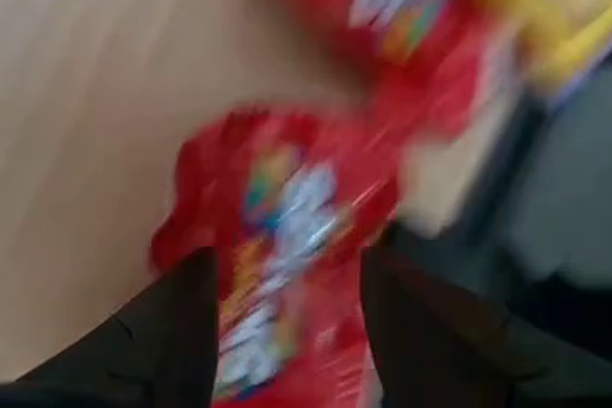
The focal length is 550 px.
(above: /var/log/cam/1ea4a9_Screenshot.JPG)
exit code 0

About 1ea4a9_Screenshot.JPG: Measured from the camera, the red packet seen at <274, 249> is 12.0 cm away.
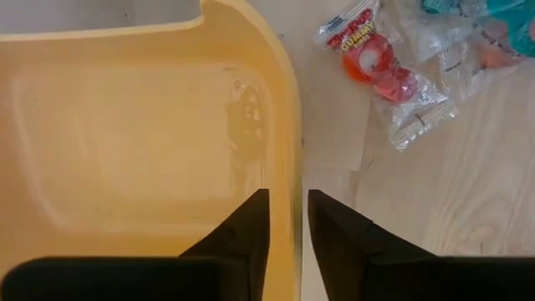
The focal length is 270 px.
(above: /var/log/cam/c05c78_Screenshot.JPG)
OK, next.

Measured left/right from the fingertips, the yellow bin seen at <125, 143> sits 10.4 cm left.
